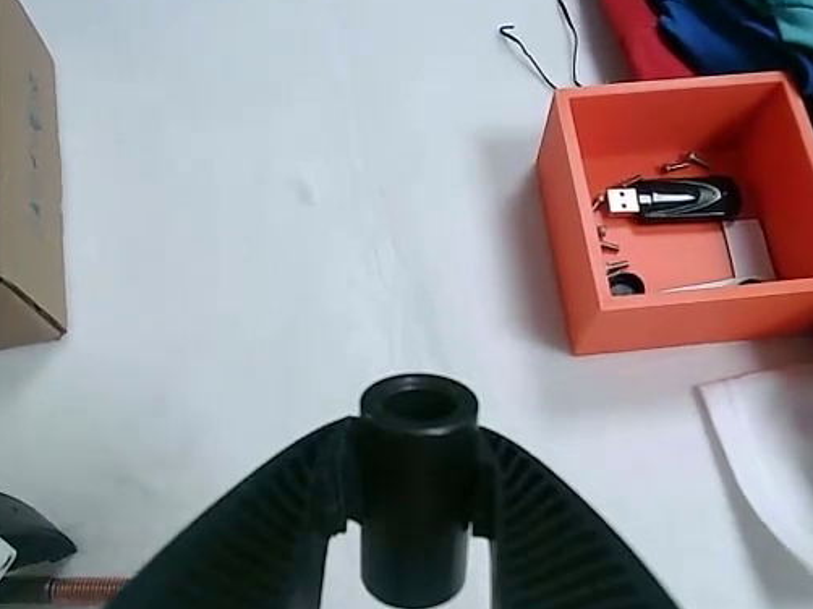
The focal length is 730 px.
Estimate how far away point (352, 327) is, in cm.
31.2
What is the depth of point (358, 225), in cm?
33.0
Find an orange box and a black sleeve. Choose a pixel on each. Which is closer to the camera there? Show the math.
Orange box: at (685, 300), depth ≈ 26.8 cm
Black sleeve: at (417, 486), depth ≈ 12.1 cm
Depths: 12.1 < 26.8
Closer: black sleeve
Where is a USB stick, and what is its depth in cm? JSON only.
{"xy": [674, 200], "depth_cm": 32.5}
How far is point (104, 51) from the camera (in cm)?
36.1
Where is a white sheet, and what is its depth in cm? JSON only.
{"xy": [812, 468], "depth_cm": 29.2}
